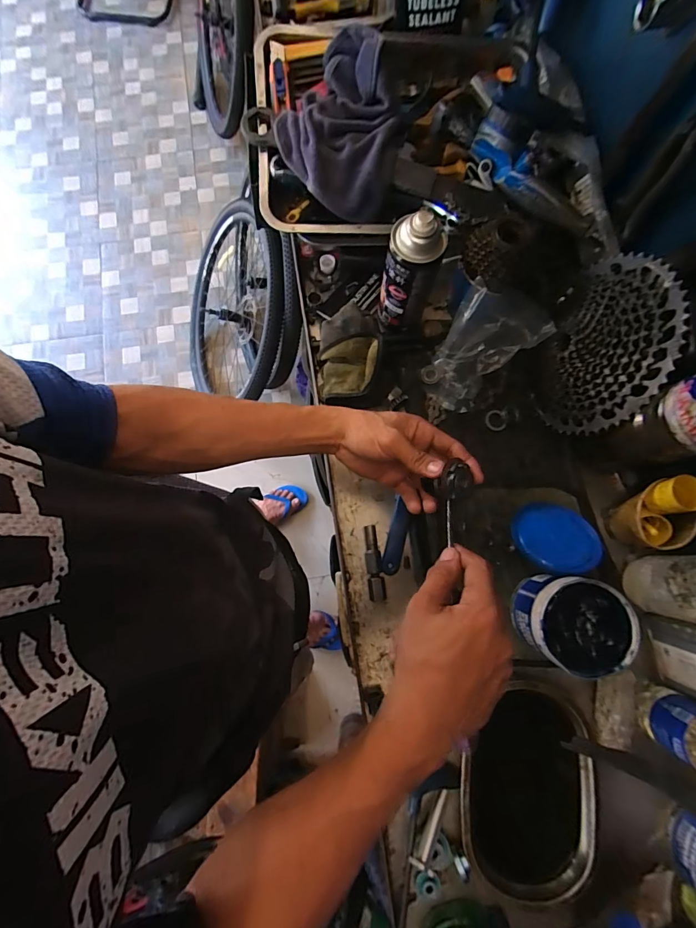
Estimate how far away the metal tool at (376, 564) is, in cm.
51.4
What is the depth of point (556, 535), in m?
0.502
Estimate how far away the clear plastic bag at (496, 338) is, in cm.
51.8
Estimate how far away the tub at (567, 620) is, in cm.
46.7
